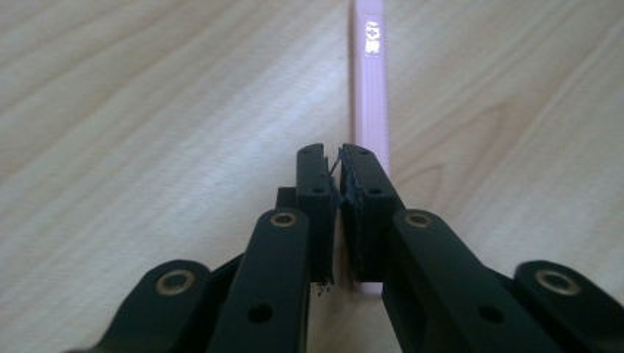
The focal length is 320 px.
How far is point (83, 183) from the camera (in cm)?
10.8
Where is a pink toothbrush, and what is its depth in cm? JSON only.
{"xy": [370, 94], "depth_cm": 12.6}
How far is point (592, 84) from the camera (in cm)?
14.0
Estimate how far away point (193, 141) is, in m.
0.114
